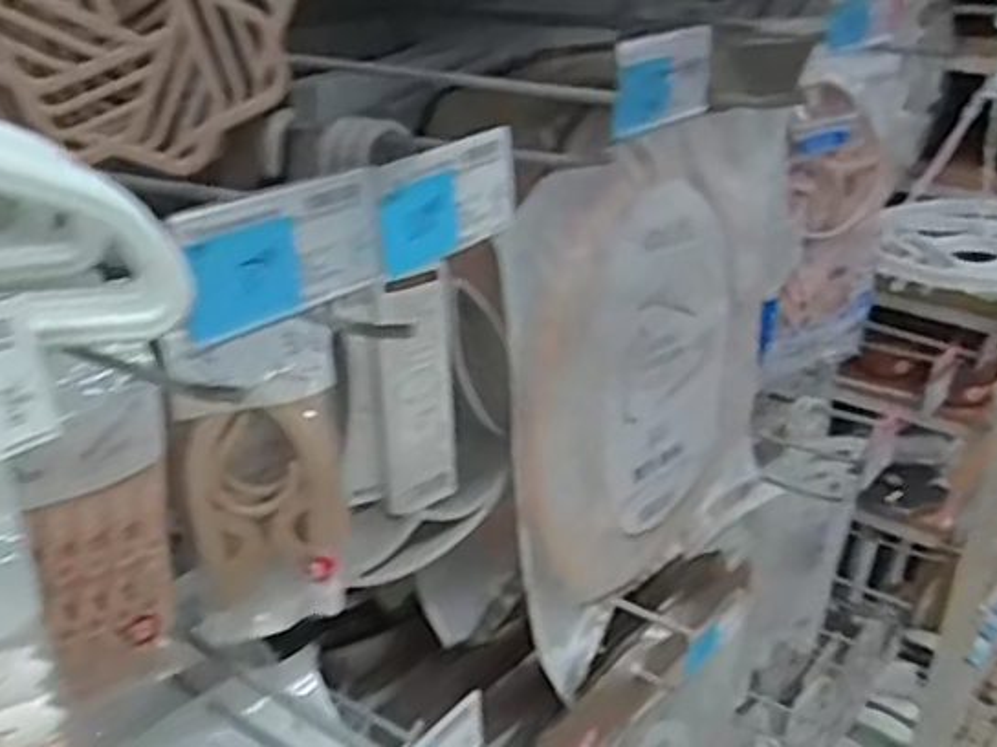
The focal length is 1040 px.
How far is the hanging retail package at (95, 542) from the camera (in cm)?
47.4
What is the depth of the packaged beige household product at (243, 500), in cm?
52.2
